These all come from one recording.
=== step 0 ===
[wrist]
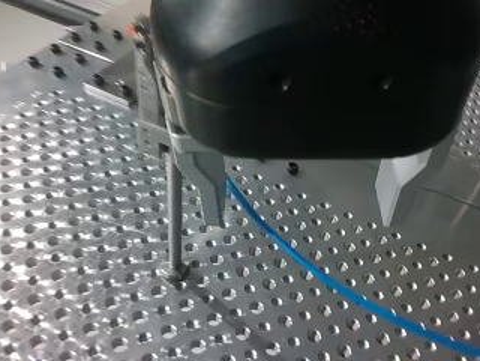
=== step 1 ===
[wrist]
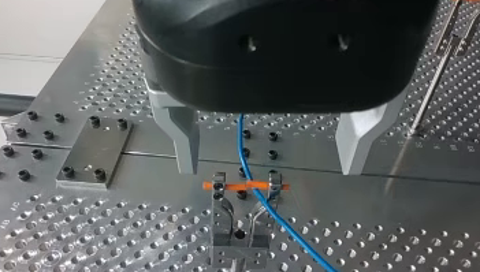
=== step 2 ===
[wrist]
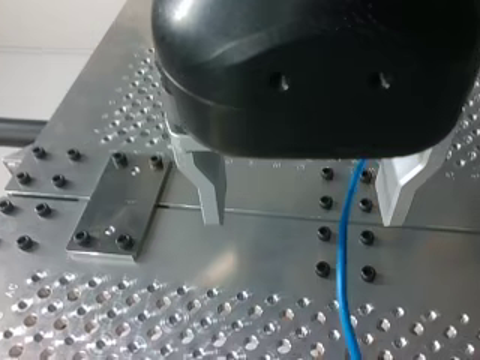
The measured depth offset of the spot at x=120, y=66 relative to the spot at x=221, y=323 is 19.9 cm.
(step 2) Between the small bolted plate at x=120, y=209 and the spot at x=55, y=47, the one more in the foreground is the small bolted plate at x=120, y=209.
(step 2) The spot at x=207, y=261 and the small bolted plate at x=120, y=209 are 8.1 cm apart.
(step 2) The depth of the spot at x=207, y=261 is 31.7 cm.
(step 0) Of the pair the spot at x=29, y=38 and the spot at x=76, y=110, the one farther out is the spot at x=29, y=38.
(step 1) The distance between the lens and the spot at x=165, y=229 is 36.8 cm.
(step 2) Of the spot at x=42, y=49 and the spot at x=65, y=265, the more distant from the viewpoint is the spot at x=42, y=49.
